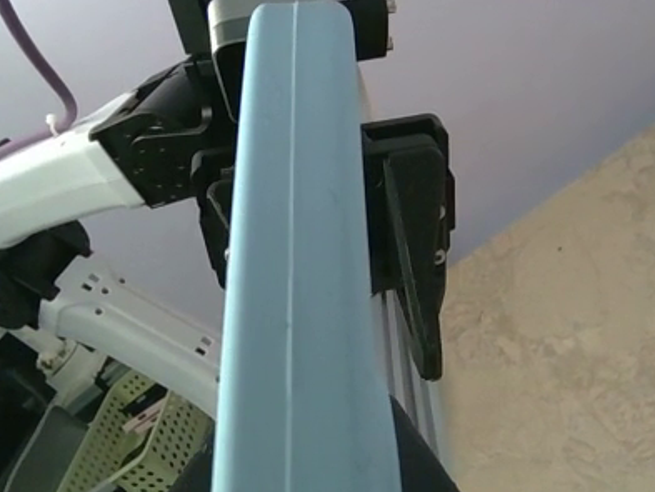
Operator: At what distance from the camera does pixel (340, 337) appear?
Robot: Roughly 66 mm.
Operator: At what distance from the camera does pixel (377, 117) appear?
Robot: Roughly 753 mm.
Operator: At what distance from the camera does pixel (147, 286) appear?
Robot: Roughly 865 mm.
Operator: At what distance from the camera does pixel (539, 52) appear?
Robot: Roughly 710 mm.
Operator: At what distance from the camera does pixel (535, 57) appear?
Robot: Roughly 713 mm.
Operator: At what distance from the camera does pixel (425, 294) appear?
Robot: Roughly 212 mm.
